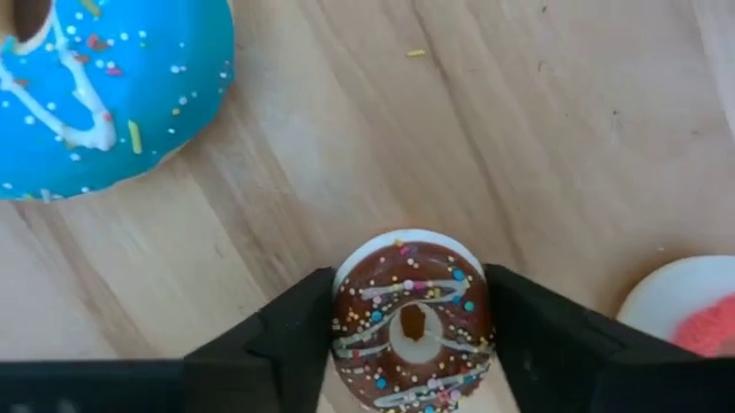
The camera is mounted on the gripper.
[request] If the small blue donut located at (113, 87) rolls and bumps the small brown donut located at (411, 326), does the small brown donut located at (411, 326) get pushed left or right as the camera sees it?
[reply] right
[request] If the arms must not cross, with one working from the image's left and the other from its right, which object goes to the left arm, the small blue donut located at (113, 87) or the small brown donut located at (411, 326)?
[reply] the small blue donut
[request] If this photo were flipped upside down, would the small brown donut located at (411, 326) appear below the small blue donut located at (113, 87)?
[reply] no
